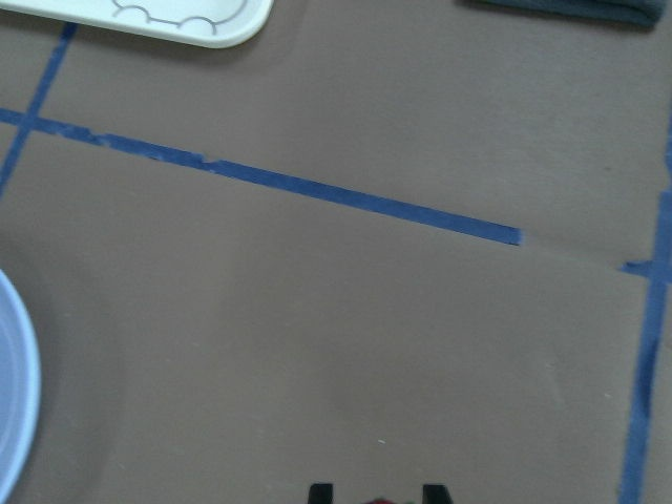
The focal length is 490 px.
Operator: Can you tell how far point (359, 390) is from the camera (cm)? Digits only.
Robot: 25.5
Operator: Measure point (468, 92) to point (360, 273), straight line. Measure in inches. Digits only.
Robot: 5.0
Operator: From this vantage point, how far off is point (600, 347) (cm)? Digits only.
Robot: 24.8
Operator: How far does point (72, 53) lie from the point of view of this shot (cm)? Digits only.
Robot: 33.2
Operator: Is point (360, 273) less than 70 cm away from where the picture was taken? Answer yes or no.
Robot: Yes.
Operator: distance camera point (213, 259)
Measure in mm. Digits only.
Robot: 282
